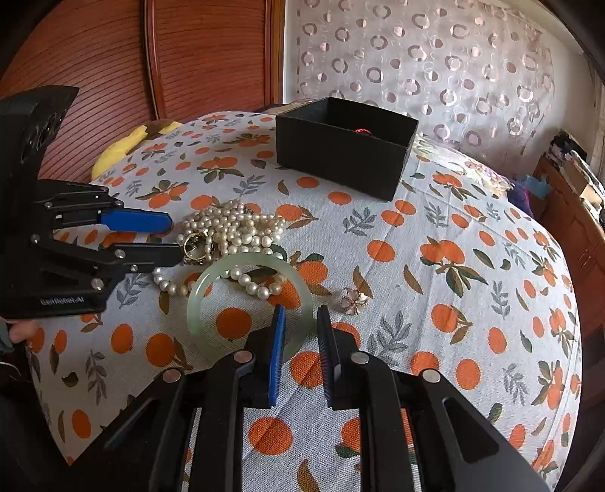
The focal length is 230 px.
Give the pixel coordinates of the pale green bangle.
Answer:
(211, 280)

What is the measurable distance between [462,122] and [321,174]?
6.479ft

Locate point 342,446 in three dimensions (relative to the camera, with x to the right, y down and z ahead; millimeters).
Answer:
(20, 92, 83)

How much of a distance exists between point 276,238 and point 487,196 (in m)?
0.283

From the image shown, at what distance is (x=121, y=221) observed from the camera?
0.137 meters

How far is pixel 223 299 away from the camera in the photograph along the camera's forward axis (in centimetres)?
13.5

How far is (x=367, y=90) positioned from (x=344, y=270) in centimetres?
209.1

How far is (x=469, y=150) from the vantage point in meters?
1.437

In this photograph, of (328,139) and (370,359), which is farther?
(328,139)

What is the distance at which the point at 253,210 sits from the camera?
0.188m

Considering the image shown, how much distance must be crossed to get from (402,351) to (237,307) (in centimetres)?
9.9

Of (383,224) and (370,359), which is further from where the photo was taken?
(383,224)

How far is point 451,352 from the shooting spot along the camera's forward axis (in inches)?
4.45

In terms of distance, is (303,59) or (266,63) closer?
(266,63)

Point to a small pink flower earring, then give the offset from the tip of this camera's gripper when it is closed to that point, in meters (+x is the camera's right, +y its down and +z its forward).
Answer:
(354, 298), offset (0.032, -0.010, 0.009)

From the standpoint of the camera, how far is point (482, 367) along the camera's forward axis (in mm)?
103

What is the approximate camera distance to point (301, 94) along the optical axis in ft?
6.160

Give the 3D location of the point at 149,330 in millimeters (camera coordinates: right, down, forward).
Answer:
(-94, 47, 117)

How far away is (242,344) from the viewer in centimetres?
11.8
